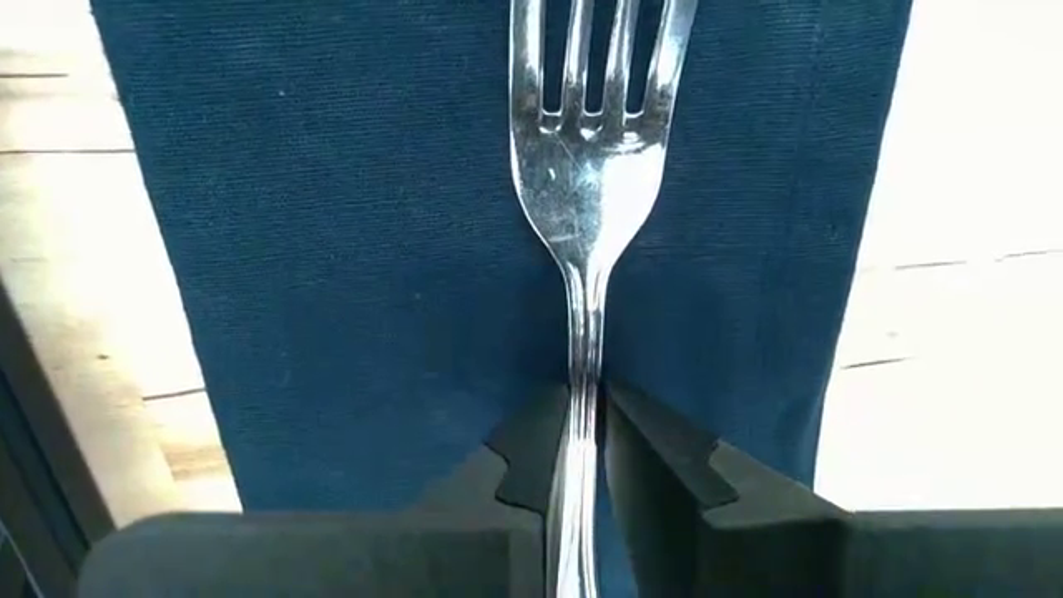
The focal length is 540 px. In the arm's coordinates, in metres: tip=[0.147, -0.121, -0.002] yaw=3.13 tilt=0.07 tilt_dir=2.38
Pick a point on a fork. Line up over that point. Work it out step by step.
Fork: pixel (585, 155)
Spot straight below the gripper: (583, 385)
Offset right in the image ≈ -0.002 m
Offset up in the image ≈ 0.048 m
Image right, in the arm's axes = (cos(yaw), sin(yaw)) = (cos(3.13), sin(3.13)) = (-1.000, 0.012)
Image up, in the arm's axes = (-sin(yaw), cos(yaw)) = (-0.012, -1.000)
Move = offset right * image right + offset up * image up = -0.002 * (-1.000, 0.012) + 0.048 * (-0.012, -1.000) = (0.001, -0.048) m
Target = tip + move = (0.147, -0.121) + (0.001, -0.048) = (0.148, -0.169) m
Distance to move = sqrt(0.001^2 + (-0.048)^2) = 0.048 m
Lined up to begin with (within 0.02 m)? 0.048 >= 0.02, so no
